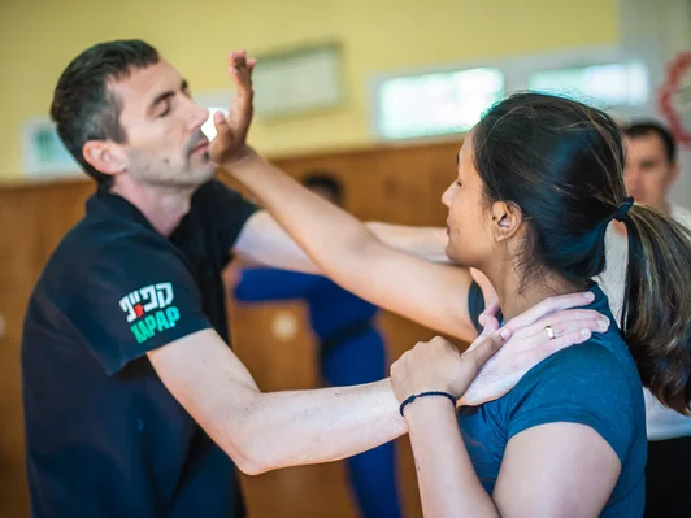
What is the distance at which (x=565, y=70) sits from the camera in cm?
569

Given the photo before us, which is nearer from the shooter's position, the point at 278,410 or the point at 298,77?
the point at 278,410

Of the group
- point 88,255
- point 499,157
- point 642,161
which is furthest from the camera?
point 642,161

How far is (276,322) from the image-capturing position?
516 cm

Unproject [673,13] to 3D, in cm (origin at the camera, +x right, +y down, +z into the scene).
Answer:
(176, -132, 441)

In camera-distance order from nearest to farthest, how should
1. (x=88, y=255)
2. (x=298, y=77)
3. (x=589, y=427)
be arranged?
(x=589, y=427) → (x=88, y=255) → (x=298, y=77)

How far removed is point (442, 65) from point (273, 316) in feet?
7.15

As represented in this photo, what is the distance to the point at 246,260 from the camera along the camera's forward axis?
195 cm

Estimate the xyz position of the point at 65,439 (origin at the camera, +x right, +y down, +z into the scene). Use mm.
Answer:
(-517, 334, 1532)

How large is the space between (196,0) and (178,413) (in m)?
5.36

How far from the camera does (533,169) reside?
1.19 metres

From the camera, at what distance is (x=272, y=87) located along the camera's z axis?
6.05m

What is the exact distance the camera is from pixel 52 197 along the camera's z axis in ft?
18.4

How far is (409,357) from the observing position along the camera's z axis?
122 cm

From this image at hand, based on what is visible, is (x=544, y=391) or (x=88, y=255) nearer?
(x=544, y=391)

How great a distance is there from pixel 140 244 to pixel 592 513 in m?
0.89

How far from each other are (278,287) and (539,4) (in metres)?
3.32

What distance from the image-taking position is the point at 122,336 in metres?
1.42

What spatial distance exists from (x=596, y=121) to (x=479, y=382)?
427 millimetres

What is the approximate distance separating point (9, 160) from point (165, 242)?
5.71 m

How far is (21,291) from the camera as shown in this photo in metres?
5.67

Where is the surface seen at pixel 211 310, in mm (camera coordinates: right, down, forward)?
(-280, 108, 1721)
